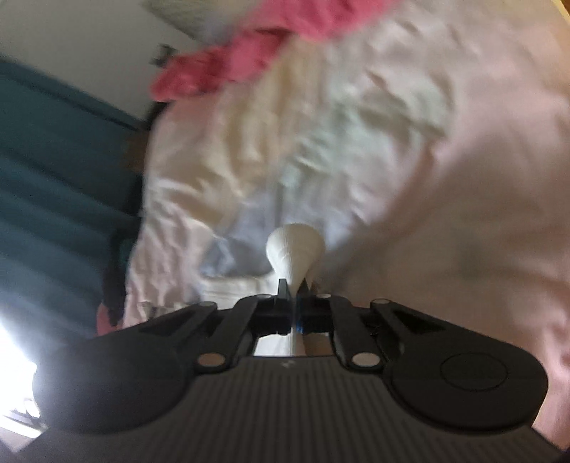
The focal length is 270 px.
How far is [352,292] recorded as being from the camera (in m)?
0.203

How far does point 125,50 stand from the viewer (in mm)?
938

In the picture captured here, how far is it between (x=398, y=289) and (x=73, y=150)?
1666 mm

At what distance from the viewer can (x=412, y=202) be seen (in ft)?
0.604

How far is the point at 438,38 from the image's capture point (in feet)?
0.581

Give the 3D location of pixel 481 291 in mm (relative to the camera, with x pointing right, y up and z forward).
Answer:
(123, -41, 133)

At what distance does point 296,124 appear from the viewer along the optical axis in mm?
319

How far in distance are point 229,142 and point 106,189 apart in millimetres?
1242

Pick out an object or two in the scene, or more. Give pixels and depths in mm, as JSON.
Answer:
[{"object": "pale pink sheet", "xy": [480, 177], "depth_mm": 147}, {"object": "pink garment", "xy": [228, 64], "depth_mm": 534}, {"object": "cream garment", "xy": [228, 142], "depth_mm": 422}]

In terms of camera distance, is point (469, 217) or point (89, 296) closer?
point (469, 217)

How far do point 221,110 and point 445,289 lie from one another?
0.506 metres

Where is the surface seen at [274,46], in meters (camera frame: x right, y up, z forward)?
(-0.028, 0.347, 0.421)

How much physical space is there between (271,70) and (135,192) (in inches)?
50.24

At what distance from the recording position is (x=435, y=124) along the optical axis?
6.92 inches

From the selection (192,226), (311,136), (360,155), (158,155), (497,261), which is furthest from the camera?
(158,155)

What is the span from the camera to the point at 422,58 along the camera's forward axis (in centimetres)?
18.9

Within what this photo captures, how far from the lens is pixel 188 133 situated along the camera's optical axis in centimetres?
54.5

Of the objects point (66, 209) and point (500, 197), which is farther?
point (66, 209)
